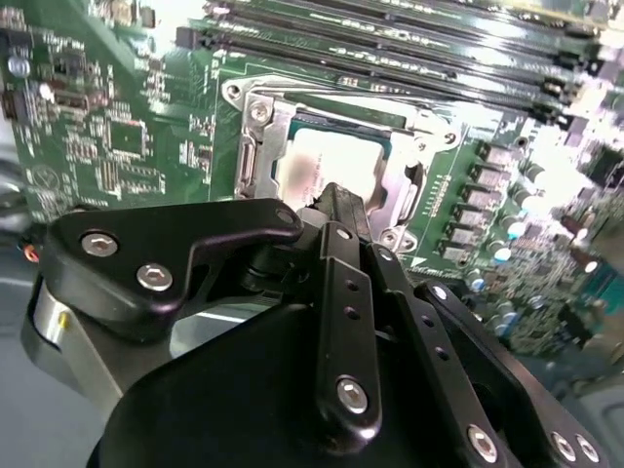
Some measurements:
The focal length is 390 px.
- Between the metal-framed socket at 255,156 and the cpu at 318,160, how far is it (mm)? Digits only.
= 28
- hey which is further back, point 347,359 or the metal-framed socket at 255,156
= metal-framed socket at 255,156
- Could you tell me how far apart point 243,396 and point 270,373 really are (mm)? Digits only.
= 8
